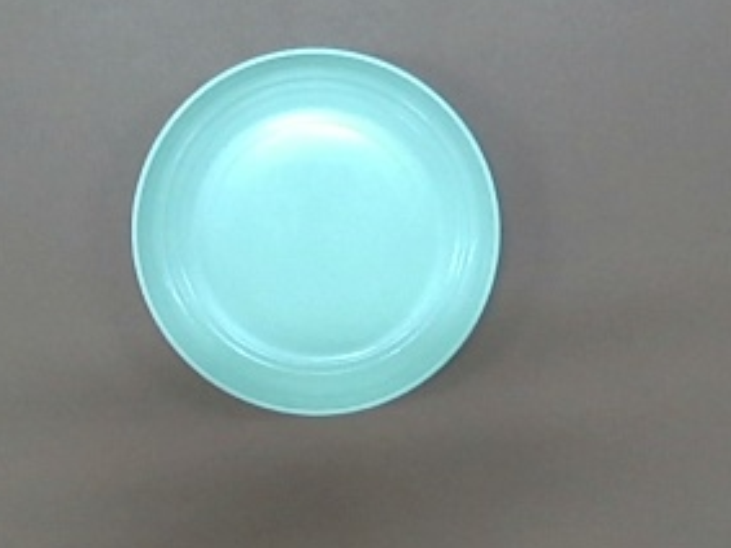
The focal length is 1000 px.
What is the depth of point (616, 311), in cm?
57.3
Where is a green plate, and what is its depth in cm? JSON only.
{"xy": [319, 202], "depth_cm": 55.7}
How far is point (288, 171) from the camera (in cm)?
55.4
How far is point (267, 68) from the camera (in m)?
0.53
